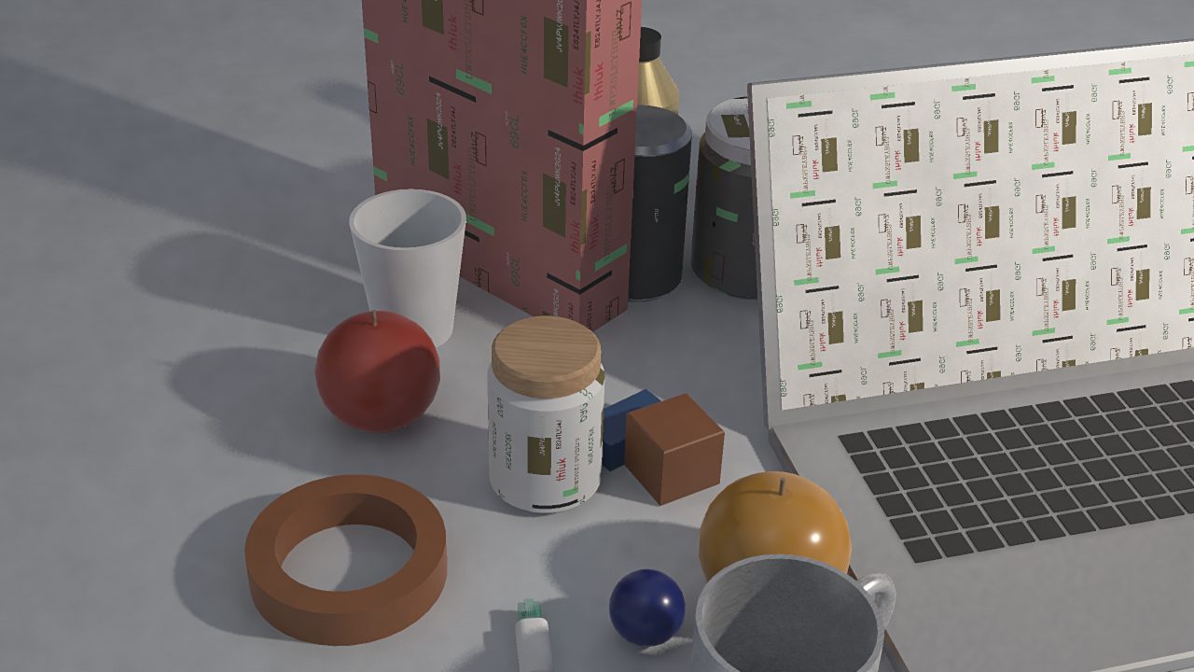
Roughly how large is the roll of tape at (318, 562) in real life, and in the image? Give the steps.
Physical size ≈ 10.5 cm
Opposite edges: (247, 568), (445, 552)
Size in pixels = √((445 − 247)² + (568 − 552)²) = 199 px
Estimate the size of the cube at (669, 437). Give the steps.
Physical size ≈ 5.7 cm
Opposite edges: (657, 403), (691, 494)
Size in pixels = √((691 − 657)² + (494 − 403)²) = 97 px
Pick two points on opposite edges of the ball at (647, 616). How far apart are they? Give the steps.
Physical size ≈ 3.9 cm
Opposite edges: (647, 569), (647, 646)
Size in pixels = 646 − 569 = 77 px
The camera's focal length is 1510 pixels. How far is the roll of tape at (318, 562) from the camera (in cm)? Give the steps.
Depth = focal length × physical size / size in pixels = 1510 × 10.5 / 199 = 79.7 cm
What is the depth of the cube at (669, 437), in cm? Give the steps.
Depth = focal length × physical size / size in pixels = 1510 × 5.7 / 97 = 88.7 cm
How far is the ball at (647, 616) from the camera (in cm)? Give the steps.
Depth = focal length × physical size / size in pixels = 1510 × 3.9 / 77 = 76.5 cm
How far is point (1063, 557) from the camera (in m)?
0.833
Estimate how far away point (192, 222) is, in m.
1.112
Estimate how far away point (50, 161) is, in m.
1.180
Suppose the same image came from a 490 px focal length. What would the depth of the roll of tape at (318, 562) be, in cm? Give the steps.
Depth = focal length × physical size / size in pixels = 490 × 10.5 / 199 = 25.9 cm
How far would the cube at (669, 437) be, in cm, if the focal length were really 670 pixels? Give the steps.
Depth = focal length × physical size / size in pixels = 670 × 5.7 / 97 = 39.4 cm
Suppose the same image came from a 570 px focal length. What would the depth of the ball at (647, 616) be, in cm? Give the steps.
Depth = focal length × physical size / size in pixels = 570 × 3.9 / 77 = 28.9 cm
